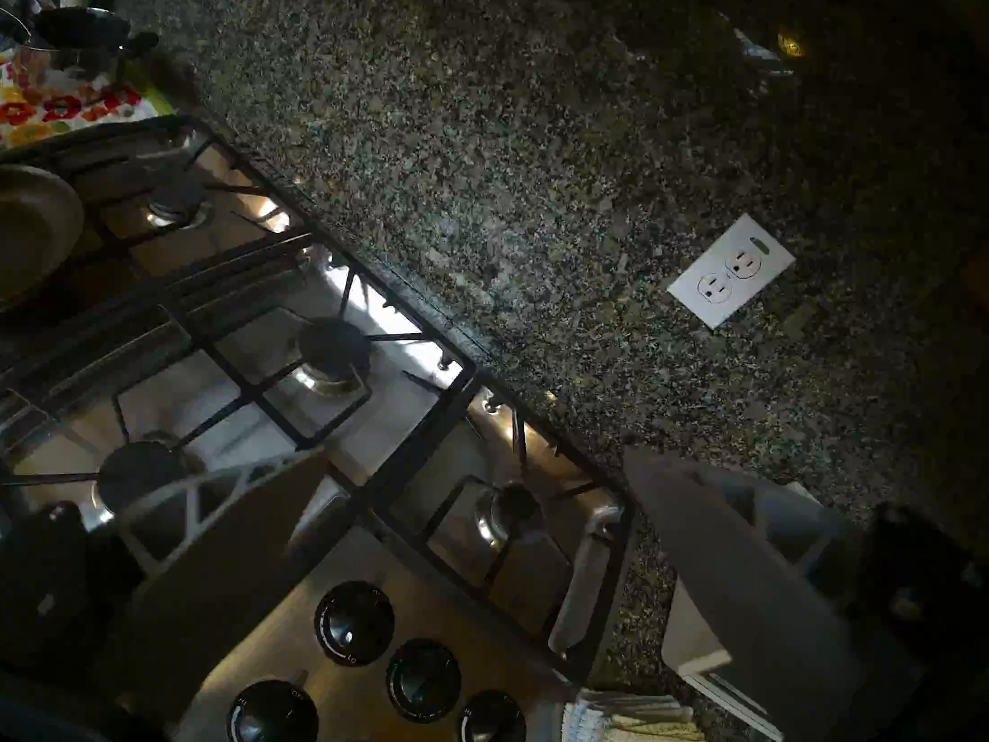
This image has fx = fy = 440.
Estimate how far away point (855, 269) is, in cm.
37.3
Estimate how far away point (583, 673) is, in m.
0.381
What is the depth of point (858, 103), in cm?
31.2
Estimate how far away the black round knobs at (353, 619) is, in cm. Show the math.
Actual size ~ 6.9 cm
Opposite edges: (336, 585), (374, 661)
Size in the image = sqrt((374 - 336)**2 + (661 - 585)**2) = 85 px
Distance from the camera = focal length * actual size / size in the image = 440 * 6.9 / 85 = 35.7 cm
